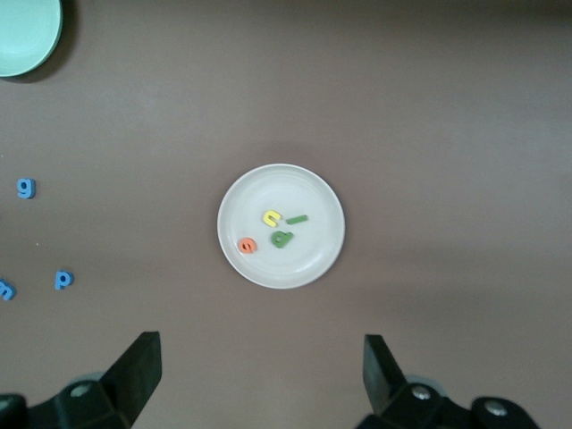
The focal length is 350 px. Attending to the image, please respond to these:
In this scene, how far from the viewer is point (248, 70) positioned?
0.53 metres

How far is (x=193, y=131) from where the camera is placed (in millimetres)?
550

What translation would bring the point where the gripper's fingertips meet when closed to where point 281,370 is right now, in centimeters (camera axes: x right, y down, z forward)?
(0.0, 20.9, 43.6)

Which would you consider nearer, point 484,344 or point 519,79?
point 519,79

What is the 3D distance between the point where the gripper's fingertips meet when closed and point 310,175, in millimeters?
389

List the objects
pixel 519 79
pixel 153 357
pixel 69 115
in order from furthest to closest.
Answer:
pixel 69 115 → pixel 519 79 → pixel 153 357

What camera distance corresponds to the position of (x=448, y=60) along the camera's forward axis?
518mm

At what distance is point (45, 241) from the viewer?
58.9cm

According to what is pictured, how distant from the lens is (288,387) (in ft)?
1.98

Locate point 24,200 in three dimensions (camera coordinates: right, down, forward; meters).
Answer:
(-0.446, -0.026, 0.580)

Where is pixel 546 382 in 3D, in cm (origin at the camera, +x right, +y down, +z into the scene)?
(43.5, 28.1, 57.8)

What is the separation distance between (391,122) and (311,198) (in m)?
0.17

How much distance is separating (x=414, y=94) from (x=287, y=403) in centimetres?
55.9

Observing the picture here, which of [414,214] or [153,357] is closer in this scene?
[153,357]

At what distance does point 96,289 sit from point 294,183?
39.0 cm

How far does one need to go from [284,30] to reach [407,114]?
0.23 m

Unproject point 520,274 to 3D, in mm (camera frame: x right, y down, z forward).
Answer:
(378, 96, 557)

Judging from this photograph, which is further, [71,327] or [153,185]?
[71,327]

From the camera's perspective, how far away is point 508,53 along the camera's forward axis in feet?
1.69

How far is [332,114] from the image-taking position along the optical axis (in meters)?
0.54

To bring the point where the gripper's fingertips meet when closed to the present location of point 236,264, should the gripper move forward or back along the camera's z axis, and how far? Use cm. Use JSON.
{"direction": "forward", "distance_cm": 39.4}

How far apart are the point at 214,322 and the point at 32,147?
16.52 inches

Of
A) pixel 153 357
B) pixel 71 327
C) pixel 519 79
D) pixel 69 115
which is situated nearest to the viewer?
pixel 153 357

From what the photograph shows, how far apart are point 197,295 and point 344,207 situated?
0.29 meters

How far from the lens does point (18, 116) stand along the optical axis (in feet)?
1.84

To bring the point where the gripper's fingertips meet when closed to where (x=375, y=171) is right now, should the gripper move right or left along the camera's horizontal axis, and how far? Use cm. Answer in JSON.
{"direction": "right", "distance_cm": 14.9}

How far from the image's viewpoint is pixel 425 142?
536 mm
